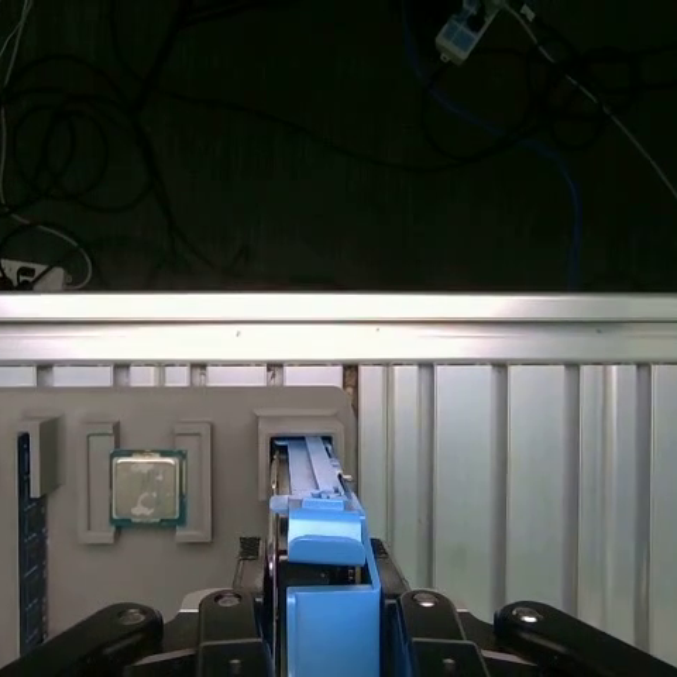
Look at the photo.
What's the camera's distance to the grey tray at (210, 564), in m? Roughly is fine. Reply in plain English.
The grey tray at (210, 564) appears at a camera distance of 0.29 metres.
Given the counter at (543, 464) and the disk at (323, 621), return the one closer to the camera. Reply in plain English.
In the comparison between the counter at (543, 464) and the disk at (323, 621), the closer to the camera is the disk.
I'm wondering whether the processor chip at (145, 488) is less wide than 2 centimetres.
Nope.
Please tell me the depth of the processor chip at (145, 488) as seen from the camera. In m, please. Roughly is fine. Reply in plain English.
Looking through the camera, the processor chip at (145, 488) is about 0.27 metres away.
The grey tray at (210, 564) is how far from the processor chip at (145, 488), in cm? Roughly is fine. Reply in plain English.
The distance of the processor chip at (145, 488) from the grey tray at (210, 564) is about 5 centimetres.
